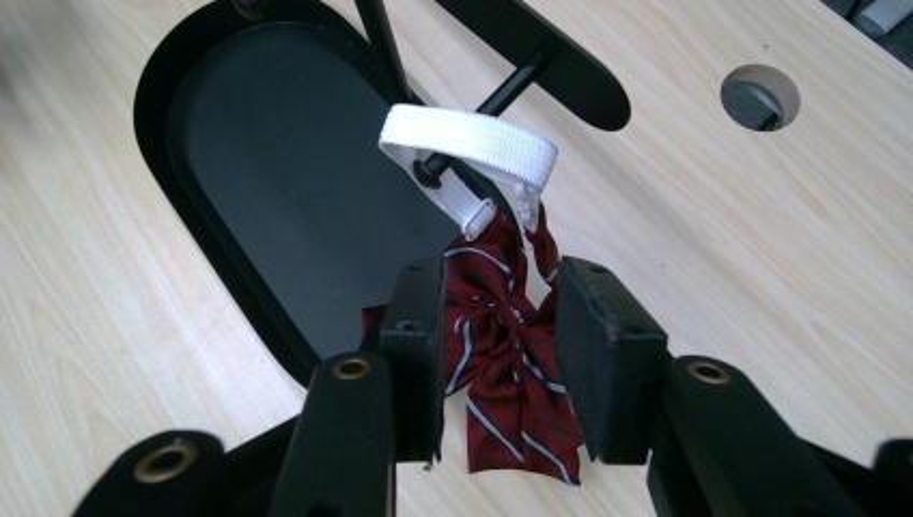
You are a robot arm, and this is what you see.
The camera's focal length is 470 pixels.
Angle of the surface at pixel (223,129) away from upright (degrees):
88°
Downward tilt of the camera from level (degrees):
76°
